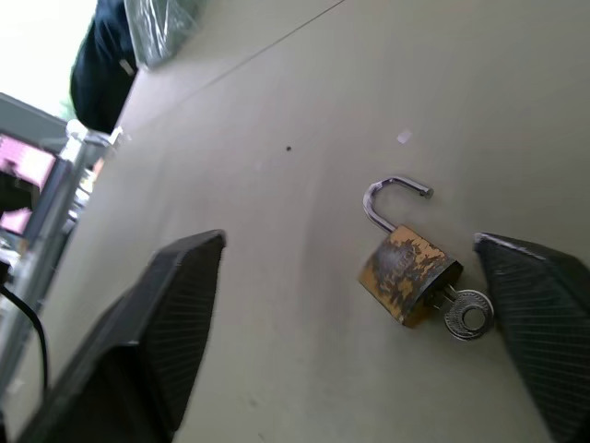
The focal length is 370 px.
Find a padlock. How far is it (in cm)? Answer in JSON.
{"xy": [408, 273], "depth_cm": 10.0}
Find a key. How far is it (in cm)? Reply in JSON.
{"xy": [466, 314], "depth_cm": 9.5}
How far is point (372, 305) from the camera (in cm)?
11.9
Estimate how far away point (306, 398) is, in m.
0.124
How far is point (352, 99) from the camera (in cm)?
16.9
